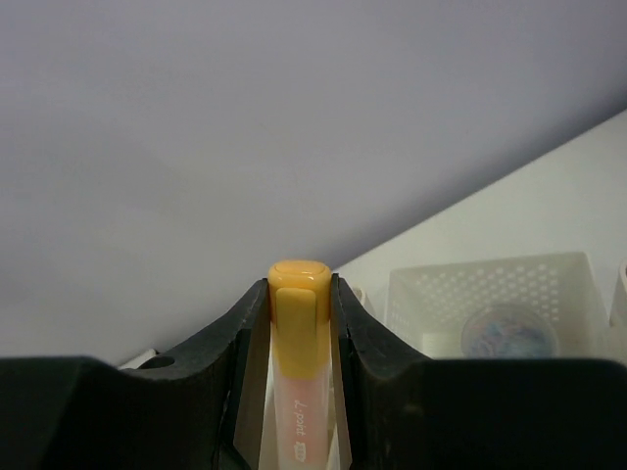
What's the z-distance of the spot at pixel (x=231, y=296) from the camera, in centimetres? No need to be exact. 47 centimetres
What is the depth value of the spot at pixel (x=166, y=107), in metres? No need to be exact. 0.31 metres
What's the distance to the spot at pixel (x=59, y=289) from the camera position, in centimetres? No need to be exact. 41 centimetres
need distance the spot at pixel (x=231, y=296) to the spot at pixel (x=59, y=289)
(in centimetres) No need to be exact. 18 centimetres
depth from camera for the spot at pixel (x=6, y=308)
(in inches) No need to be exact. 16 inches
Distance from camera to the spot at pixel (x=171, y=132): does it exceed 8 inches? yes
